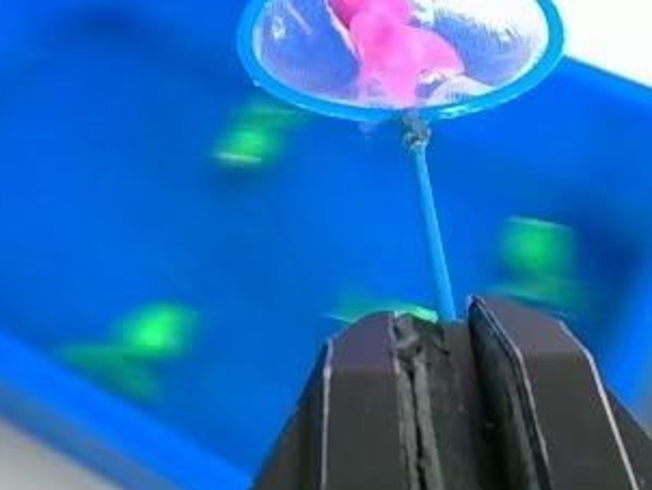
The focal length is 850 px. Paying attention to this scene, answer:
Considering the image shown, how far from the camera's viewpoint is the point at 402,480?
61 mm

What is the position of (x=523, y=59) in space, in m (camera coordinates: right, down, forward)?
(0.045, -0.042, 0.192)

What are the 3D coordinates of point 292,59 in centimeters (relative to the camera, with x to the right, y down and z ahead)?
(-0.7, -4.3, 20.0)

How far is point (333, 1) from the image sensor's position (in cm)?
20.6

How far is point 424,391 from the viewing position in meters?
0.07

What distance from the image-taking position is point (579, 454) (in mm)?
62

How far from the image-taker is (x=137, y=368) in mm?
271

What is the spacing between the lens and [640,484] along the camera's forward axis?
61mm

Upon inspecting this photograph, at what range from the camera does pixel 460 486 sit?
0.06 m

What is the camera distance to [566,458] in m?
0.06

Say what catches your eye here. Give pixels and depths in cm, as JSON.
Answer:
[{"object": "pink fish", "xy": [381, 33], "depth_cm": 20.1}]
